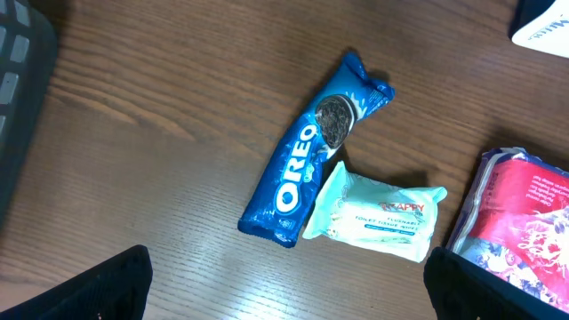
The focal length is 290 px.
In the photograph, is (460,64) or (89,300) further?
(460,64)

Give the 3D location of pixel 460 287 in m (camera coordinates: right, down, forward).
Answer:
(0.047, 0.035, 0.078)

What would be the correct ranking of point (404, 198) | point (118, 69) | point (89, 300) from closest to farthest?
point (89, 300) < point (404, 198) < point (118, 69)

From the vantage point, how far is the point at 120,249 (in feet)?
0.974

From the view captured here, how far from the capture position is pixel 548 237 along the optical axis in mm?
239

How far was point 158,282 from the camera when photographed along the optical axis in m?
0.300

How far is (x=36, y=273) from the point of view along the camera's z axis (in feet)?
0.973

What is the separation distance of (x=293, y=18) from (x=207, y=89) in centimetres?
11.1

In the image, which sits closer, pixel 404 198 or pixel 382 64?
pixel 404 198

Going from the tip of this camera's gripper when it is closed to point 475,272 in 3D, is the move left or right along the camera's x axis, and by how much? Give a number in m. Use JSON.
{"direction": "right", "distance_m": 0.050}

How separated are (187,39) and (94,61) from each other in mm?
95

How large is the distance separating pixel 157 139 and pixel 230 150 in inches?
2.93

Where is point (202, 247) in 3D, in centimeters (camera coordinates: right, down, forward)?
(-8.8, 9.0, 29.8)

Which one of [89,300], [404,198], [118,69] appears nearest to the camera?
[89,300]

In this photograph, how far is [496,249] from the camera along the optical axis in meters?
0.242

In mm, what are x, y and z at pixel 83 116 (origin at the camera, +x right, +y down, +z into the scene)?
(-206, -44, 288)

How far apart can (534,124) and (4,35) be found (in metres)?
0.482

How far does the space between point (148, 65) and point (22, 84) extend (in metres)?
0.102

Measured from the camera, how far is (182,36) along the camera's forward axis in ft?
0.935

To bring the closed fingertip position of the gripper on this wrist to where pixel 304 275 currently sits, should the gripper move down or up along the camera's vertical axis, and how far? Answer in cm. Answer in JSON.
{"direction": "down", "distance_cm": 8.6}

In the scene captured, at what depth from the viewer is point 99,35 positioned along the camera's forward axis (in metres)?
0.283

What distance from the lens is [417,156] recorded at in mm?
296

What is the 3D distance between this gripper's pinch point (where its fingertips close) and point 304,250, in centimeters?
21.4

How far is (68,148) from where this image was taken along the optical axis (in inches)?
11.39

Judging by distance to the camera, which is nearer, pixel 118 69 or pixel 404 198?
pixel 404 198

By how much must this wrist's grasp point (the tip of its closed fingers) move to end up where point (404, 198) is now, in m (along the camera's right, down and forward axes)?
(0.108, 0.001, 0.169)

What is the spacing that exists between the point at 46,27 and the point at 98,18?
43 millimetres
